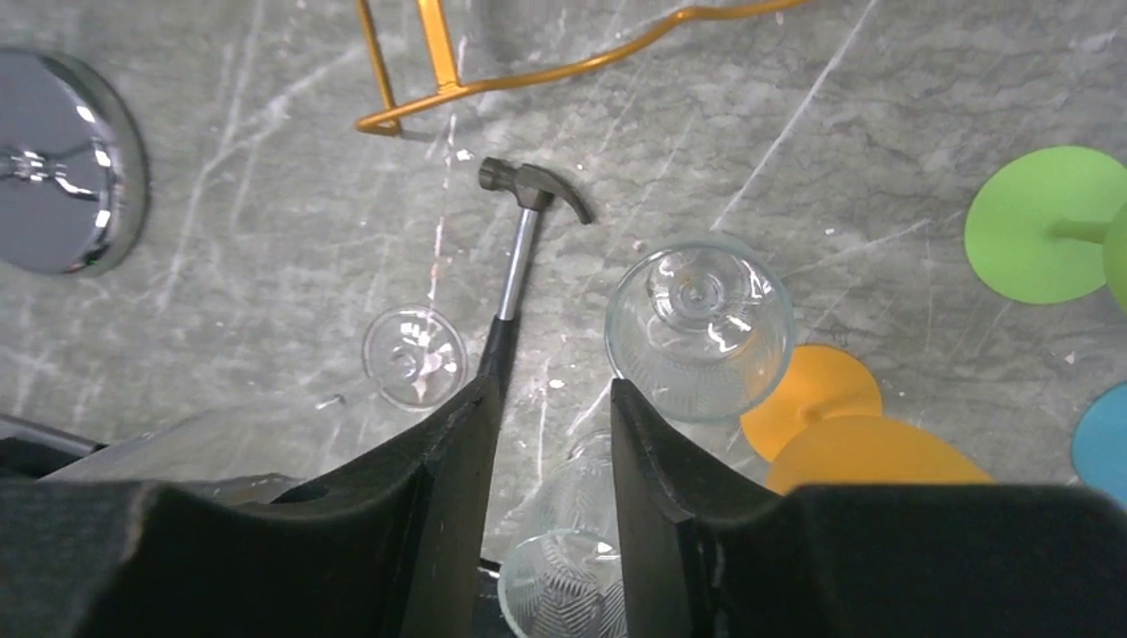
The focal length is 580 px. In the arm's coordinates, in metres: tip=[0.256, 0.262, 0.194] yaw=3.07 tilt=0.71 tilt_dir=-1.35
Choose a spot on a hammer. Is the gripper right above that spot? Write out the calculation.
Hammer: pixel (526, 180)
Spot straight below the gripper: (642, 288)
Error right in the picture ≈ -0.060 m
Error up in the picture ≈ 0.059 m
Picture right, in the arm's axes = (cos(yaw), sin(yaw)) = (cos(3.07), sin(3.07)) = (-0.997, 0.072)
Picture up, in the arm's axes = (-sin(yaw), cos(yaw)) = (-0.072, -0.997)
Move = error right × picture right + error up × picture up = -0.060 × (-0.997, 0.072) + 0.059 × (-0.072, -0.997) = (0.056, -0.063) m
Target = tip + move = (0.256, 0.262) + (0.056, -0.063) = (0.312, 0.199) m
Distance to move = √(0.056² + (-0.063)²) = 0.084 m
Lined up (within 0.02 m)? 0.084 ≥ 0.02, so no
